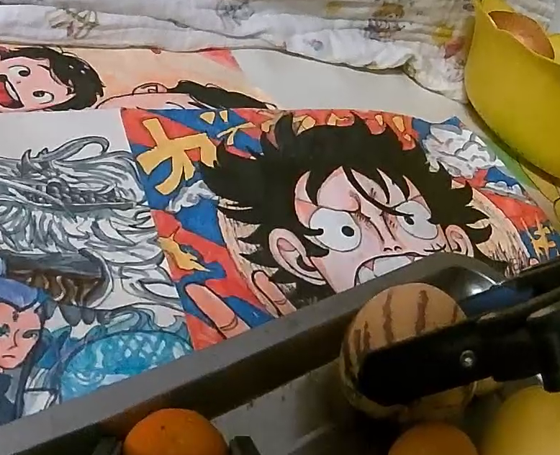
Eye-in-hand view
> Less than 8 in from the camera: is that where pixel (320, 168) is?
no
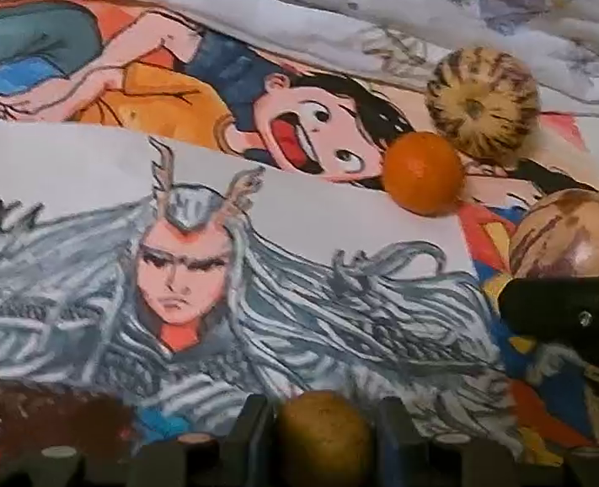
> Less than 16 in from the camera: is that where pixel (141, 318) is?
yes
